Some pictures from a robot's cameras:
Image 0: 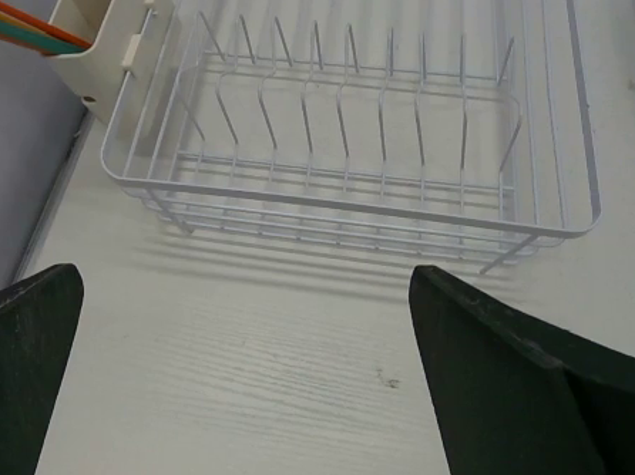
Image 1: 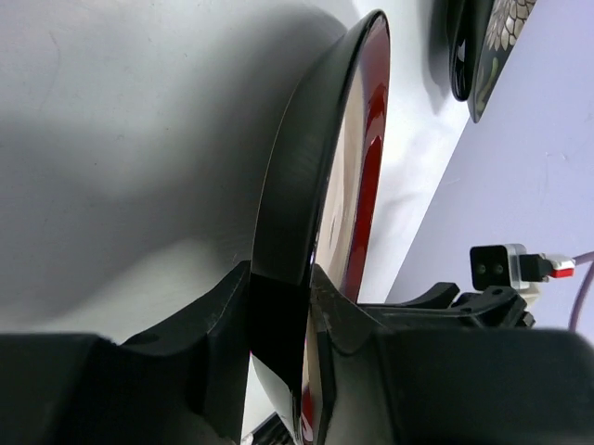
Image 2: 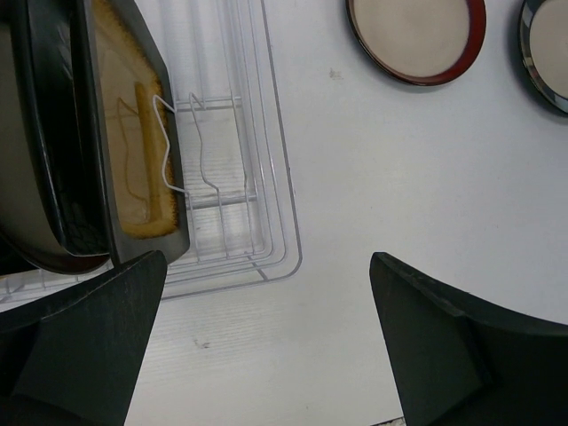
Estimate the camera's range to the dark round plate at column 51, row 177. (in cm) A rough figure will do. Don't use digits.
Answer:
sixteen centimetres
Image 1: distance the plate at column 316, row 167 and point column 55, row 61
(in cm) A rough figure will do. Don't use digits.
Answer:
seven centimetres
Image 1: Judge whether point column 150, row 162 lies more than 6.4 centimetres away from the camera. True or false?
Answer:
true
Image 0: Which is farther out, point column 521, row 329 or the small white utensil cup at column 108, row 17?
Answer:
the small white utensil cup at column 108, row 17
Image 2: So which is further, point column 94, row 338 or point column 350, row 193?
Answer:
point column 350, row 193
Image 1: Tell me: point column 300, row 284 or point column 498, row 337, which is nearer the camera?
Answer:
point column 498, row 337
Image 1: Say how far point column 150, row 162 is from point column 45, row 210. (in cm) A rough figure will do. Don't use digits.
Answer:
four centimetres
